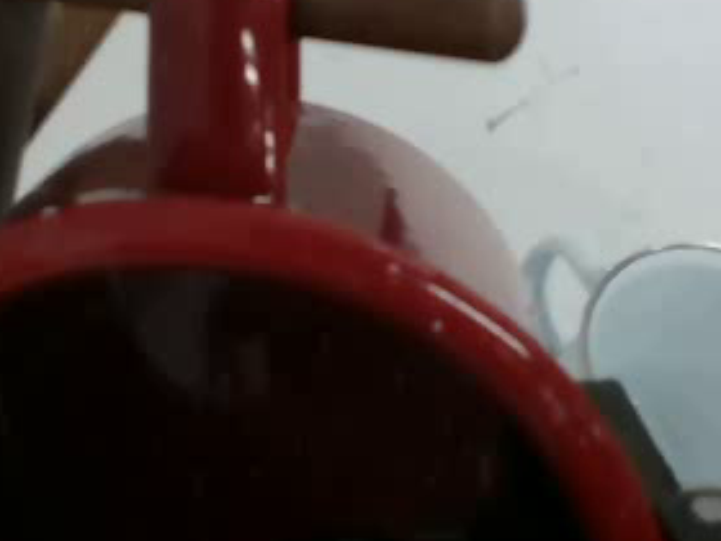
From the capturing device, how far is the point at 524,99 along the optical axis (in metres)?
0.543

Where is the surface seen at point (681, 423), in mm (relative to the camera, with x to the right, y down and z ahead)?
(96, 46, 470)

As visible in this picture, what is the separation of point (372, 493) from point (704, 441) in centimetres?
27.8

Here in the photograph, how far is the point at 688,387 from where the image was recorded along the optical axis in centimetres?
46.1

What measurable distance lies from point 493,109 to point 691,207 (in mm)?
76

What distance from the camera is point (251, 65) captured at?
14.5 centimetres

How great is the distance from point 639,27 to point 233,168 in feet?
1.499

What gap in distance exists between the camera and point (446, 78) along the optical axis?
0.537m

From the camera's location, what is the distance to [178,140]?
14.4 centimetres

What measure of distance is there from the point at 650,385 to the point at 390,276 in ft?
1.126

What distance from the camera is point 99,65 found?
0.495 meters

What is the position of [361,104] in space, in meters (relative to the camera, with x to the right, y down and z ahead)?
(0.000, -0.055, 0.518)

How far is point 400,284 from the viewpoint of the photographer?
5.29 inches

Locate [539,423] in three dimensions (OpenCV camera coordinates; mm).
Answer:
(16, 14, 139)

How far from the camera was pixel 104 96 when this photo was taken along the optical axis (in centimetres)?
49.0

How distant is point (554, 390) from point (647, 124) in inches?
16.86

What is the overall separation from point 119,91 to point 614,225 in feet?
0.556

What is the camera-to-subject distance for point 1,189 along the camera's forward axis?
192 mm

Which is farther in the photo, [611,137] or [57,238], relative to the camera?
[611,137]

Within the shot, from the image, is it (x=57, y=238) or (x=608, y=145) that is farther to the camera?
(x=608, y=145)
